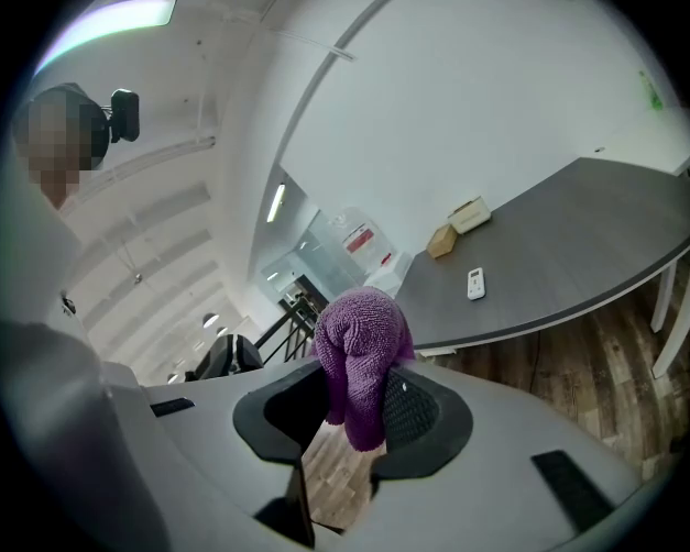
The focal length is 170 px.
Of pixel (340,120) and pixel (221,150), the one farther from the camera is pixel (221,150).
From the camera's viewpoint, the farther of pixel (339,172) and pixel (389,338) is pixel (339,172).
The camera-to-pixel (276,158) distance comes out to 127 centimeters.
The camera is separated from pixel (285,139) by 111 centimeters.
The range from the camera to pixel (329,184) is 117 centimeters.
